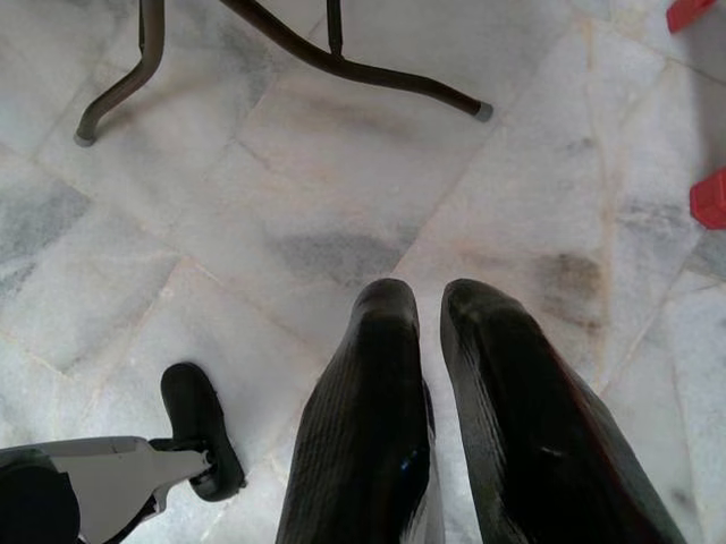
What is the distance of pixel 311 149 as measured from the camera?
2.294 ft

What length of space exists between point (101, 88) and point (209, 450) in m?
0.61

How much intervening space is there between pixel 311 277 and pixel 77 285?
36.9cm

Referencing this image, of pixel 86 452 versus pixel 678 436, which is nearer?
pixel 86 452

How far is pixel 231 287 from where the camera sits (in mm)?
678

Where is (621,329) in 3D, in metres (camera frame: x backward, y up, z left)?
(-0.636, -0.085, -0.362)

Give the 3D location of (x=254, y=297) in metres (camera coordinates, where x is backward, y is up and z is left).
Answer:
(-0.673, -0.043, 0.160)

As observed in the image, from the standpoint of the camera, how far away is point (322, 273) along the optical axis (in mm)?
671

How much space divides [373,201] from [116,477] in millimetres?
463

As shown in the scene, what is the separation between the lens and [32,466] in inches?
12.88

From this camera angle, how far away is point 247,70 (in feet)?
2.39

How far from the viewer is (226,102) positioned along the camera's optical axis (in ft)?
2.37

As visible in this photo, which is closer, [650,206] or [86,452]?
[86,452]

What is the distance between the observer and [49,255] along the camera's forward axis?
2.354ft

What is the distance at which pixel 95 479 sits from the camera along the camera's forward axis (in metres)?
0.38

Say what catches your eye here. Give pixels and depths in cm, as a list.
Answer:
- pale marble floor [340,203]: 68.4 cm

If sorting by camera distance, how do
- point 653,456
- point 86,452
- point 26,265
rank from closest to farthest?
point 86,452
point 653,456
point 26,265

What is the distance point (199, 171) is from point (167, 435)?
0.40 m
